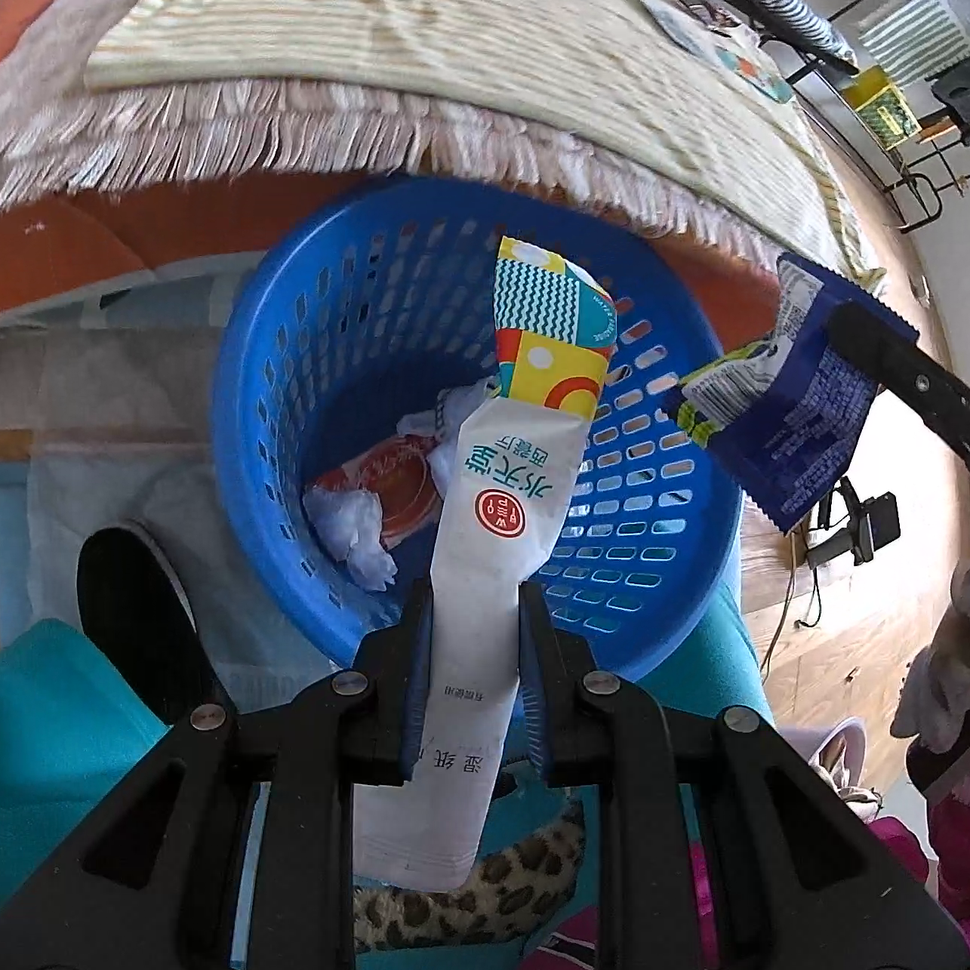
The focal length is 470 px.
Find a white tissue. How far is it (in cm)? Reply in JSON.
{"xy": [346, 519], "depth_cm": 34.4}
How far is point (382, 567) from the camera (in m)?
0.345
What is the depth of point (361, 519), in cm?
34.5
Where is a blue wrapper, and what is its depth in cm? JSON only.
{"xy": [778, 410], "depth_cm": 12.5}
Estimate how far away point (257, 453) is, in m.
0.168
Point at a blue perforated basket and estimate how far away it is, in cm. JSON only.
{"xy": [367, 312], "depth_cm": 28.1}
